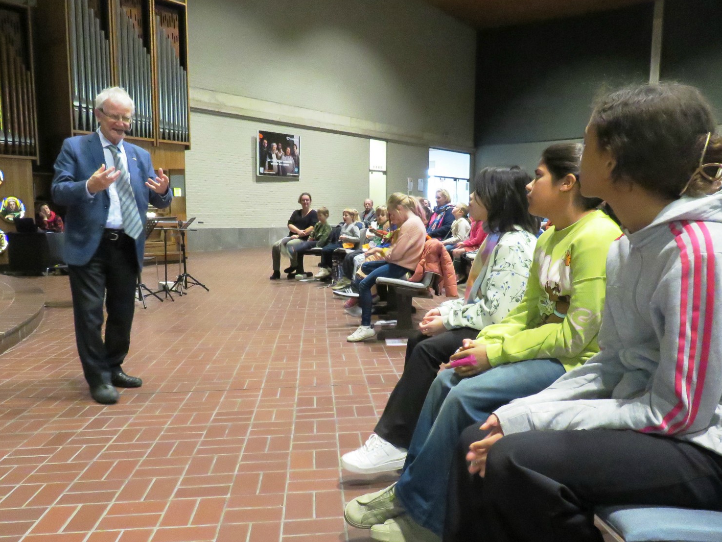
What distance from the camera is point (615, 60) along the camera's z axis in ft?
58.4

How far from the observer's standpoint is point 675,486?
3.91ft

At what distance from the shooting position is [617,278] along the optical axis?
4.70 ft

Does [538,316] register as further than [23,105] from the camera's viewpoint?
No

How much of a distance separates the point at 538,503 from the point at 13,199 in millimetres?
10147

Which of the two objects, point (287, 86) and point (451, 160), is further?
point (451, 160)

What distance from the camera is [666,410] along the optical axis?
121cm

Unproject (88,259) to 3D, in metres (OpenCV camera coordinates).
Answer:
(-1.56, -0.06, 3.40)

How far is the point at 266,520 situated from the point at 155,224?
5.24 meters

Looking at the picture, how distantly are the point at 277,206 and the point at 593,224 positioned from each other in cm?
1332

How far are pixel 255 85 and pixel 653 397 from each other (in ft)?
45.4

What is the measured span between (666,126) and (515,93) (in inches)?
795

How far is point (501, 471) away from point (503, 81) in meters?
20.8

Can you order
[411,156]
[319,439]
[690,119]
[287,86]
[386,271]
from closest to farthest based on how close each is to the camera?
1. [690,119]
2. [319,439]
3. [386,271]
4. [287,86]
5. [411,156]

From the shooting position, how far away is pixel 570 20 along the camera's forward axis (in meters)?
18.5

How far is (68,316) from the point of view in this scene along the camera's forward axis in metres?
5.95

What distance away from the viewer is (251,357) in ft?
14.7

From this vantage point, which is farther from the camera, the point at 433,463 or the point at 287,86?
the point at 287,86

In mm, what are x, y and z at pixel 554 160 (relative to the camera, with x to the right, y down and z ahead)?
(645, -366, 1982)

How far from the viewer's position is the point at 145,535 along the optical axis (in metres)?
2.06

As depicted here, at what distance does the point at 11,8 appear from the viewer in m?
9.66

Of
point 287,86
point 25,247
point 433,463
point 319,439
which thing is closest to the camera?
point 433,463

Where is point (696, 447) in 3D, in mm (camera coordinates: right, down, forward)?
(689, 363, 1205)
